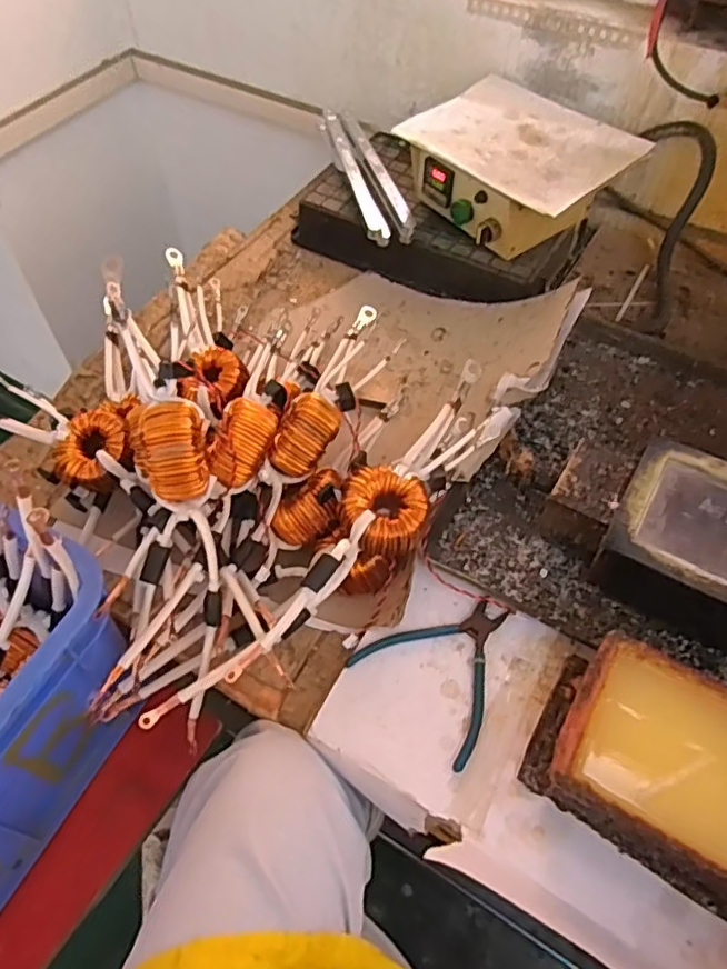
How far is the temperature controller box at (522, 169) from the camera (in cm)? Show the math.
Opposite edges: (459, 229), (633, 134)
Actual size across the line of sight ~ 25.2 cm
Size in pixels = sqrt((633 - 459)**2 + (229 - 134)**2) = 198 px
Focal length ~ 670 px
Depth = focal length * actual size / size in pixels = 670 * 25.2 / 198 = 85.3 cm
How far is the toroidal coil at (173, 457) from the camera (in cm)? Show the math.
Opposite edges: (171, 399), (171, 504)
Actual size across the line of sight ~ 8.8 cm
Size in pixels = 504 - 399 = 105 px
Depth = focal length * actual size / size in pixels = 670 * 8.8 / 105 = 56.2 cm
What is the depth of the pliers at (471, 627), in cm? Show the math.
Opposite edges: (352, 653), (467, 763)
Actual size across the line of sight ~ 13.9 cm
Size in pixels = sqrt((467 - 352)**2 + (763 - 653)**2) = 159 px
Depth = focal length * actual size / size in pixels = 670 * 13.9 / 159 = 58.6 cm
